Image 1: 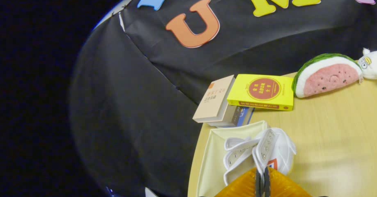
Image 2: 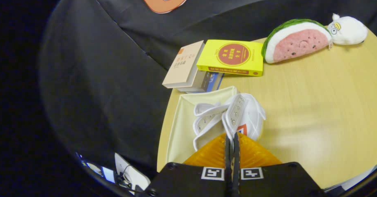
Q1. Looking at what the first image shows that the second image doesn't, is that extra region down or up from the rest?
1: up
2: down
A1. 1

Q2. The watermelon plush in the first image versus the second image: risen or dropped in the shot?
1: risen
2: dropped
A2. 2

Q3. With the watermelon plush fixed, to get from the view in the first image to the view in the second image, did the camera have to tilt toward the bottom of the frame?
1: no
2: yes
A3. 2

